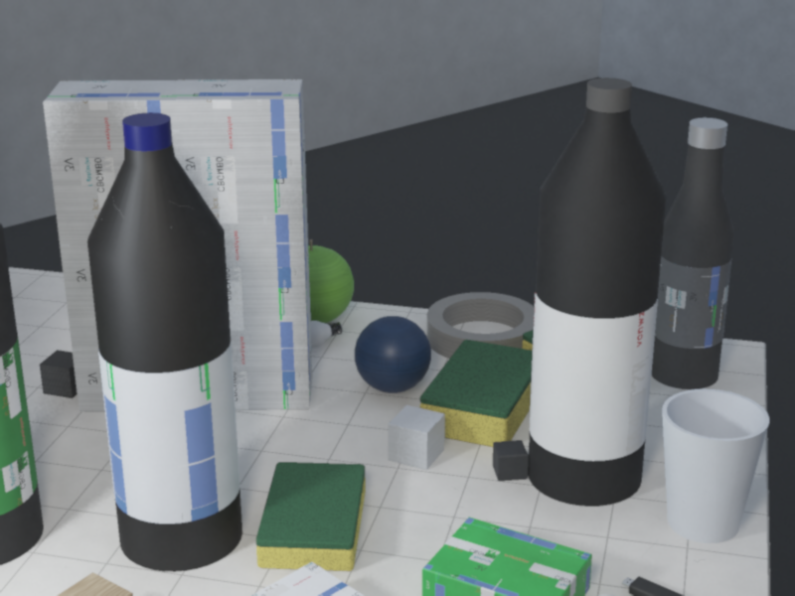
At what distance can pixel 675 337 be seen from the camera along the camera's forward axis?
1143 mm

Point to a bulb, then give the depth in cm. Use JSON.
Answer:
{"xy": [323, 332], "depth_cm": 122.7}

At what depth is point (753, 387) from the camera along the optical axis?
1.162m

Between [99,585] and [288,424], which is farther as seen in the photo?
[288,424]

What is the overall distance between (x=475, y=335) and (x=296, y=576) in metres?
0.389

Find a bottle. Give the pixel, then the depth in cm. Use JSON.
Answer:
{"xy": [695, 267], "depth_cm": 111.2}

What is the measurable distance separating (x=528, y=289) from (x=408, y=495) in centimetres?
227.4

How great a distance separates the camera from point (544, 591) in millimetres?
854

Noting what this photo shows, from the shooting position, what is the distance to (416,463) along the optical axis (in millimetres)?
1042

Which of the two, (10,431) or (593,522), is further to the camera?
(593,522)

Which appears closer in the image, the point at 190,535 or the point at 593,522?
the point at 190,535

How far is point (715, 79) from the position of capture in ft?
15.120

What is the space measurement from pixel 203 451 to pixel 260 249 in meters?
0.226

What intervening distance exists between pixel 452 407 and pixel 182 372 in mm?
280

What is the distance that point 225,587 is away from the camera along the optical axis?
0.907m

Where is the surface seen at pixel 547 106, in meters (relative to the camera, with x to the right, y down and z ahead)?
(0.523, -0.669, 4.669)

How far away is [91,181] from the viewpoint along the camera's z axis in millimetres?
1041

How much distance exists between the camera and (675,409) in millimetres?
961

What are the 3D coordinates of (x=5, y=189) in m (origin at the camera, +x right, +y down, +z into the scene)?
(-1.059, -0.294, 3.606)
